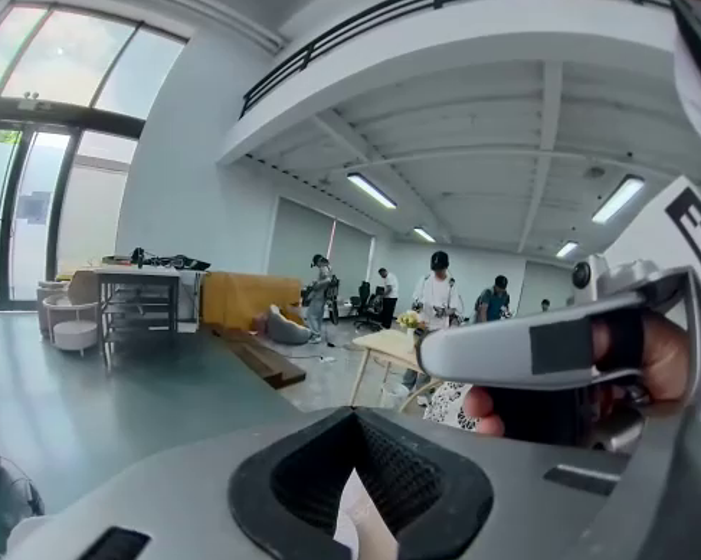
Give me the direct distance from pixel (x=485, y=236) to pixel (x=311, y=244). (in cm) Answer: Approximately 411.8 centimetres
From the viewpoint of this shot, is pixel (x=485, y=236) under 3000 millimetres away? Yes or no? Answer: No
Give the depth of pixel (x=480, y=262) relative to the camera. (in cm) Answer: Approximately 531.5 centimetres
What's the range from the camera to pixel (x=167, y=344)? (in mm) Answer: Approximately 1719 millimetres
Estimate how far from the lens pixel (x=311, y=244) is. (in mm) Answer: Approximately 4570 millimetres
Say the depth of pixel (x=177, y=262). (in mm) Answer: Approximately 2096 millimetres
